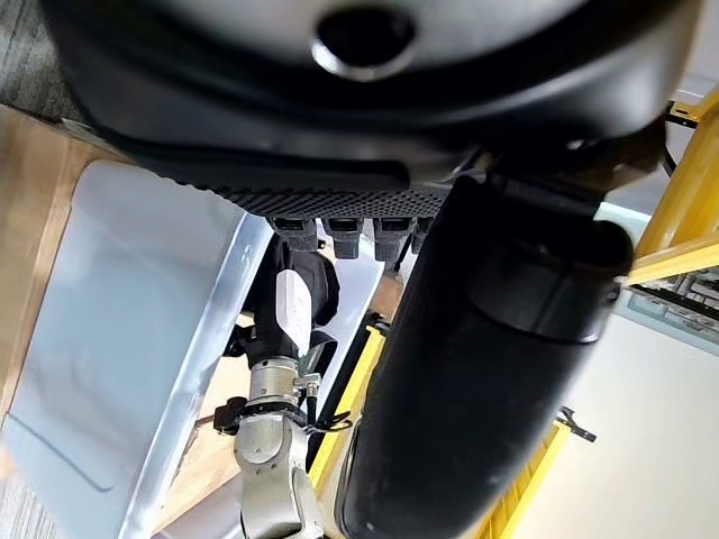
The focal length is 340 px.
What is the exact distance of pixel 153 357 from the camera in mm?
367

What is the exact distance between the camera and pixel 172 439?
1.156ft

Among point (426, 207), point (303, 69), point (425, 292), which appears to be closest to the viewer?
point (303, 69)

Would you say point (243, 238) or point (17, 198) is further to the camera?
point (17, 198)

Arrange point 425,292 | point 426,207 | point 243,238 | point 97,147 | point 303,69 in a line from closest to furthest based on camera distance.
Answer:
point 303,69 → point 425,292 → point 426,207 → point 243,238 → point 97,147

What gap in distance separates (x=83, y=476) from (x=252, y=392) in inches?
8.85

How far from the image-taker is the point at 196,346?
34.6cm

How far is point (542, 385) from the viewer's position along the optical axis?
71 millimetres

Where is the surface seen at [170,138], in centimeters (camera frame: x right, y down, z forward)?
(-3.6, -2.5, 5.9)

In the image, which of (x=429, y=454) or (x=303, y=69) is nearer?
(x=303, y=69)

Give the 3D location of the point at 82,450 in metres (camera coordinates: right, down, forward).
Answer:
(-0.350, 0.200, 0.402)

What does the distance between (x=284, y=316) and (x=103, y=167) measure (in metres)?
0.306

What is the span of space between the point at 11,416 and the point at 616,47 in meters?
0.718

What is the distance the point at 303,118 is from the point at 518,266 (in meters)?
0.044

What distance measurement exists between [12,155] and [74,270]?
19.8 cm

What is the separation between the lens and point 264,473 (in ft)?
1.131

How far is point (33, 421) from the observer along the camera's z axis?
0.446m

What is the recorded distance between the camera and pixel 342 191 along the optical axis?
0.076 meters

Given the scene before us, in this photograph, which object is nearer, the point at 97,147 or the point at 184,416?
the point at 184,416

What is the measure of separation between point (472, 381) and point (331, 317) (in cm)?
58.5

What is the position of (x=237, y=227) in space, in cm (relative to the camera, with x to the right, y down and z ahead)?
(-13.3, -5.4, 32.7)

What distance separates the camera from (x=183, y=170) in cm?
6.6

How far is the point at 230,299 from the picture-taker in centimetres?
34.2
